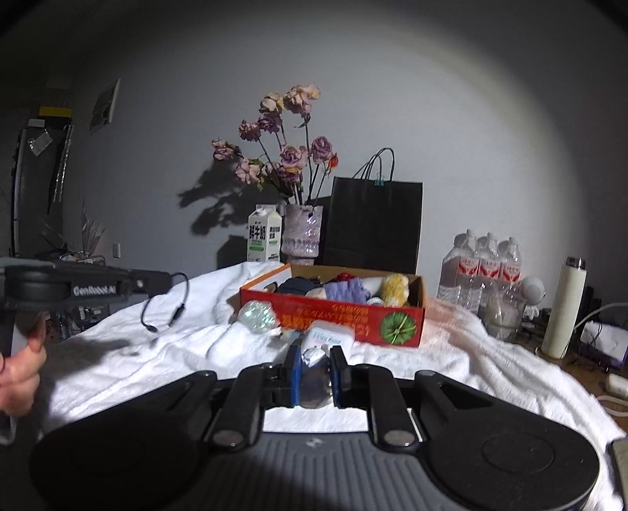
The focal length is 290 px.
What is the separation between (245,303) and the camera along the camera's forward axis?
524 millimetres

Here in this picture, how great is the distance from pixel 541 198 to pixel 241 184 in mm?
992

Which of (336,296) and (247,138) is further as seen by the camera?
(247,138)

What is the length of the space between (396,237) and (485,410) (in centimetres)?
68.4

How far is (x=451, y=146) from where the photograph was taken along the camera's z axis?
69.4 cm

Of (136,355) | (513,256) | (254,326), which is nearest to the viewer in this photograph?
(136,355)

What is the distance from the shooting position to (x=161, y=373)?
33.7cm

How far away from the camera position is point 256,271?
692 mm

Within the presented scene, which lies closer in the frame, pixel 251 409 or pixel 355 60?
pixel 251 409

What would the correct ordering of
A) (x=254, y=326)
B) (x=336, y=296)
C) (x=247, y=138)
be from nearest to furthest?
(x=254, y=326)
(x=336, y=296)
(x=247, y=138)

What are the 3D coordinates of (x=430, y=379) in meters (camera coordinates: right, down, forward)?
(0.036, 0.030, 0.084)

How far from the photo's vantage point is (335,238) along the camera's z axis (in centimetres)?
77.7

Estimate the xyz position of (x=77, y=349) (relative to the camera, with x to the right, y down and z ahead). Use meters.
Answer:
(-0.368, 0.102, 0.331)

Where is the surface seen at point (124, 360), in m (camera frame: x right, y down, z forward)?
(-0.261, 0.104, 0.327)

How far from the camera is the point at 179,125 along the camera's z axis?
42.90 inches

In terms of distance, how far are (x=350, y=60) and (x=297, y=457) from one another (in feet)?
3.417

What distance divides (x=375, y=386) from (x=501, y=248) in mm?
783

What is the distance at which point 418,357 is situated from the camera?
42.3 centimetres

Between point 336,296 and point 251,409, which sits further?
point 336,296

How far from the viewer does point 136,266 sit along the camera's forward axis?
1.376 meters

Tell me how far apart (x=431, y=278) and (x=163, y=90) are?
1508mm

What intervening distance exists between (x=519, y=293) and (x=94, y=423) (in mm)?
852

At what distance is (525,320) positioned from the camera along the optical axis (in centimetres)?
63.9
